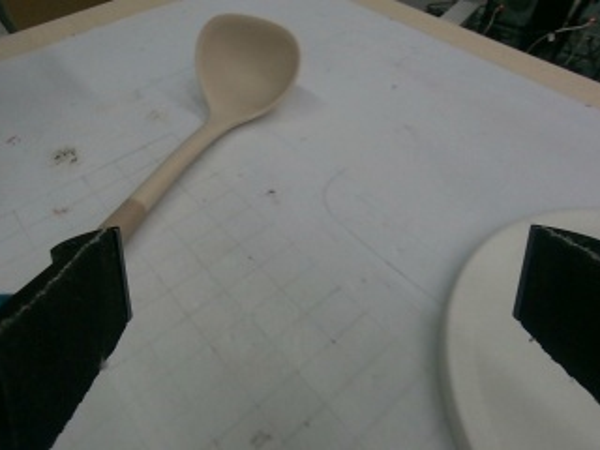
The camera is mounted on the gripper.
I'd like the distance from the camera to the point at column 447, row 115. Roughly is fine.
The distance from the camera to the point at column 447, row 115 is 0.32 m.
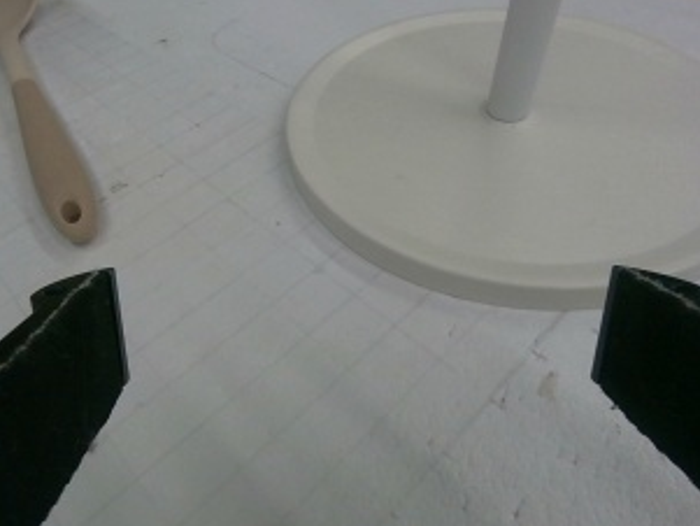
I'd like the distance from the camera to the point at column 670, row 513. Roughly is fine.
The distance from the camera to the point at column 670, row 513 is 0.14 m.
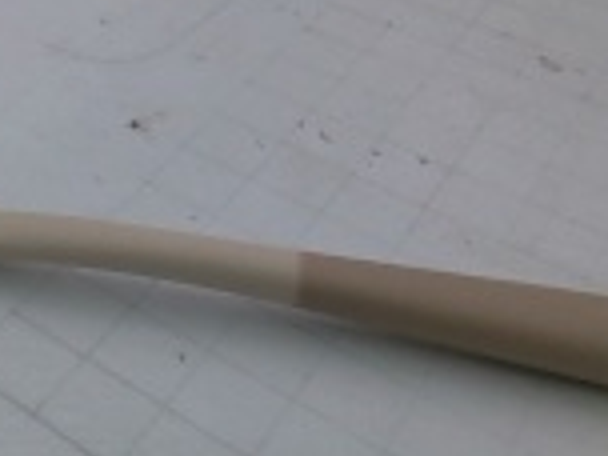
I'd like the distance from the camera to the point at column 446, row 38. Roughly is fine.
The distance from the camera to the point at column 446, row 38 is 0.32 m.
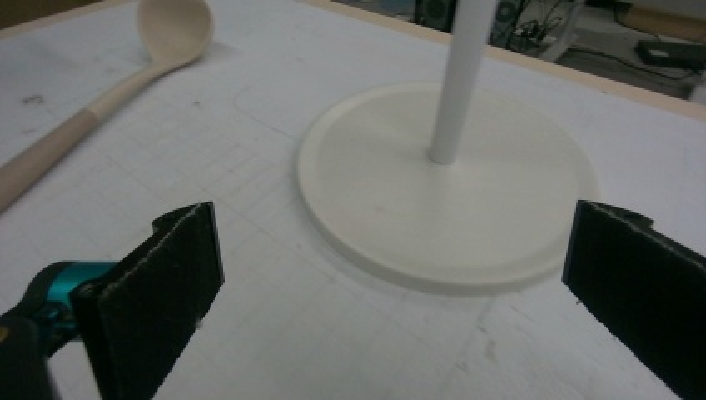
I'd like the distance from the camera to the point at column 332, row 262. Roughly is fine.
The distance from the camera to the point at column 332, row 262 is 0.21 m.
